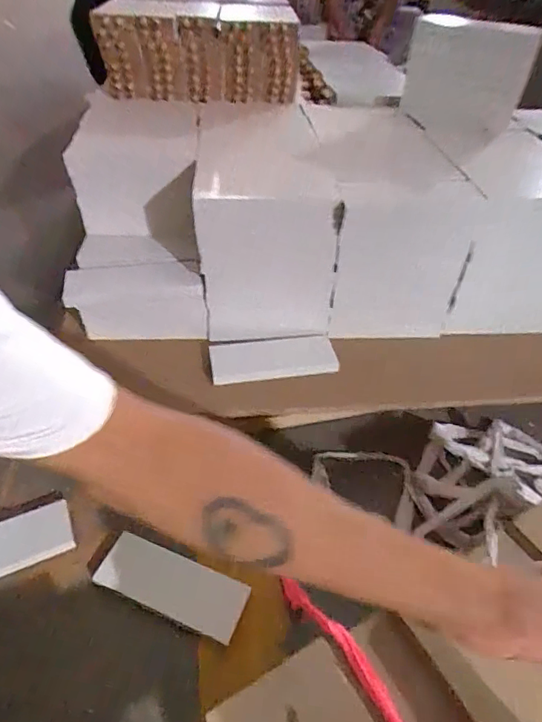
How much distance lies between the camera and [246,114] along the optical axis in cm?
75.8

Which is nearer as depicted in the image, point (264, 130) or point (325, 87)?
point (264, 130)

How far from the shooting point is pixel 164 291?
64.4 cm

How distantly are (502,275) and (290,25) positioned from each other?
50.3 centimetres

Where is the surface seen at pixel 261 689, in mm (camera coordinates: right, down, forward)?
(-8, 266, 375)

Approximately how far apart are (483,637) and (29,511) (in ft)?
1.794

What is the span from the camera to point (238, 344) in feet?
2.248

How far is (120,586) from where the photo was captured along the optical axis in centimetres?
54.5

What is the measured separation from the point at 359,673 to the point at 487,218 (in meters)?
0.519

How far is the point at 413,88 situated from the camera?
78.3 cm

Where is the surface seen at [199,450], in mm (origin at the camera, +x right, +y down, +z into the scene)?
(-49, 61, 319)

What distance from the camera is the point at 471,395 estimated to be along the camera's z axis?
649 mm

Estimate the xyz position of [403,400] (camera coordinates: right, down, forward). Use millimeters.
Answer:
(188, 56, 655)

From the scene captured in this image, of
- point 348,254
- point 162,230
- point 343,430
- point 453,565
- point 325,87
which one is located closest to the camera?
point 453,565

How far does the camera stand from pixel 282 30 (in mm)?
711

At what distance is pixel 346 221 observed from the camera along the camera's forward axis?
1.858 ft

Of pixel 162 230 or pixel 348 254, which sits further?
pixel 162 230

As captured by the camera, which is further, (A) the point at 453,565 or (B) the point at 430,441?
(B) the point at 430,441

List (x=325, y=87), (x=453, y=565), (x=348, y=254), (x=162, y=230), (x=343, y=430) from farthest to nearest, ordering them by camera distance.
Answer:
1. (x=325, y=87)
2. (x=343, y=430)
3. (x=162, y=230)
4. (x=348, y=254)
5. (x=453, y=565)

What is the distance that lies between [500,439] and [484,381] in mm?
127

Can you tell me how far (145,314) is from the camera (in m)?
0.677

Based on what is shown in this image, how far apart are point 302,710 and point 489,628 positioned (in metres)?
0.167

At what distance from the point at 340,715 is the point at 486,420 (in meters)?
0.501
